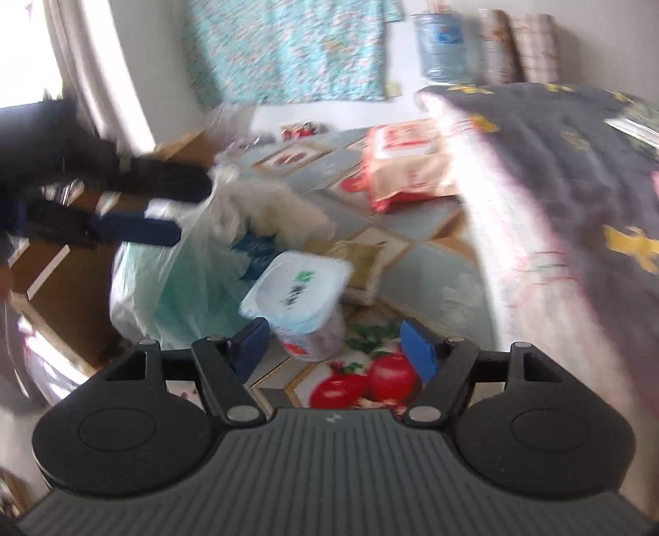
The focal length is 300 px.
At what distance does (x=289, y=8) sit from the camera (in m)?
1.30

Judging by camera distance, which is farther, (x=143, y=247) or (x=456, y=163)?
(x=456, y=163)

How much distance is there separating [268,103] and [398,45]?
2.867 feet

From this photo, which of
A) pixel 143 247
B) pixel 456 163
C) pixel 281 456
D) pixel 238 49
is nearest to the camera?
pixel 281 456

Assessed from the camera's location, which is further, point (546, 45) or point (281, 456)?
point (546, 45)

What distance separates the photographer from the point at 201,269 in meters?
0.23

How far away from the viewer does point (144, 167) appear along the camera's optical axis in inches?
4.00

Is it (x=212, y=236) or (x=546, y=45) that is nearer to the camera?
(x=212, y=236)

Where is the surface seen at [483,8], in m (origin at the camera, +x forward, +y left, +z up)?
(1.098, -0.802, 1.297)

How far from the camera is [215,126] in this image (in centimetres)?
181.3

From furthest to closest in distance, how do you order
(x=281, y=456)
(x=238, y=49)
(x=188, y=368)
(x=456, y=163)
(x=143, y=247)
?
(x=238, y=49)
(x=456, y=163)
(x=143, y=247)
(x=188, y=368)
(x=281, y=456)

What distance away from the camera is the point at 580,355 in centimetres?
12.2

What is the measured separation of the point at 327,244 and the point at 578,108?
0.54 metres

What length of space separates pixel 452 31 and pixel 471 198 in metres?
1.47

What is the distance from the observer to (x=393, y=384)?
0.18m

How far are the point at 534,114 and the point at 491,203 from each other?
0.32 m

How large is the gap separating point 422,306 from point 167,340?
0.21 metres

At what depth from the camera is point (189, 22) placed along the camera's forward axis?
4.643ft

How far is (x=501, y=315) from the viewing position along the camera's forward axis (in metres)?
0.19

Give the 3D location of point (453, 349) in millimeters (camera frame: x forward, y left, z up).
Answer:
(83, -35, -29)

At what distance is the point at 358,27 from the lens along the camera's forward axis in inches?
52.77

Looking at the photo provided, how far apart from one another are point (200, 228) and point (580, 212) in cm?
33.1

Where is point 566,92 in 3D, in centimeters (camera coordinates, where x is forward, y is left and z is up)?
(43.7, -48.6, 33.1)
